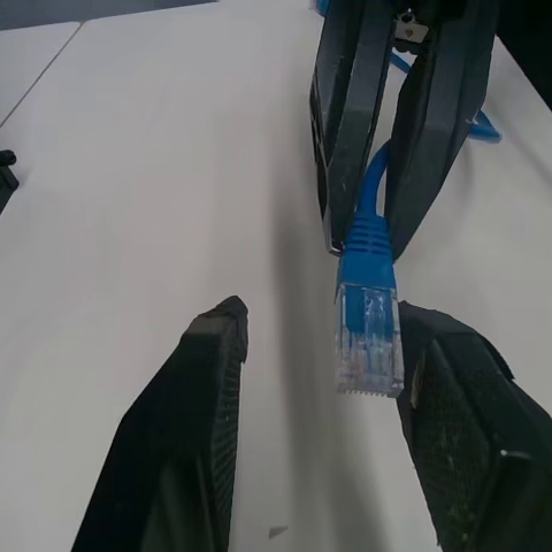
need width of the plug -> Roughly 1.1 cm.
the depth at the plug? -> Roughly 7.7 cm.
